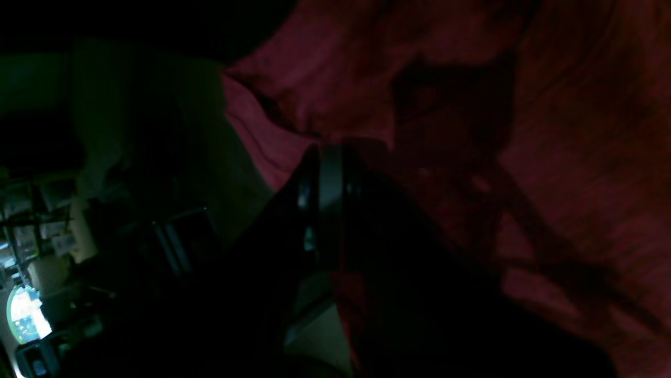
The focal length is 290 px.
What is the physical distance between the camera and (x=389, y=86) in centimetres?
13.6

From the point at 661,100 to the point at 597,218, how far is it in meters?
0.042

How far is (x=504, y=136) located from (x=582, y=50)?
36mm

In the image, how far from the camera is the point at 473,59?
114 millimetres

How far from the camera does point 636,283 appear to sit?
3.94 inches

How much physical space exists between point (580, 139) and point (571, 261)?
1.84 inches

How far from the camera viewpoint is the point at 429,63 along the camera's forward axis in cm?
12.4

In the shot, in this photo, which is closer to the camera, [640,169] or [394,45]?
[640,169]

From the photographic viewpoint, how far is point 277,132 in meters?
0.173

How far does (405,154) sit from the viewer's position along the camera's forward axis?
14.0 centimetres

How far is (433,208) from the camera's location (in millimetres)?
138

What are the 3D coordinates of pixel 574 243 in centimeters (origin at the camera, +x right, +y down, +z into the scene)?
(9.1, 2.1, 10.8)

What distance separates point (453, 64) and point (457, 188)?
0.174 feet

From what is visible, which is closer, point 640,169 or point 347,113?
point 640,169

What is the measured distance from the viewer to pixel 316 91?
156mm

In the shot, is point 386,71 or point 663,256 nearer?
point 663,256

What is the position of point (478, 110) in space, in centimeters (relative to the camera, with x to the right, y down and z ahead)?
(5.9, -3.2, 11.8)

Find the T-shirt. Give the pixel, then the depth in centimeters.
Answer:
[523,158], 11.2 centimeters
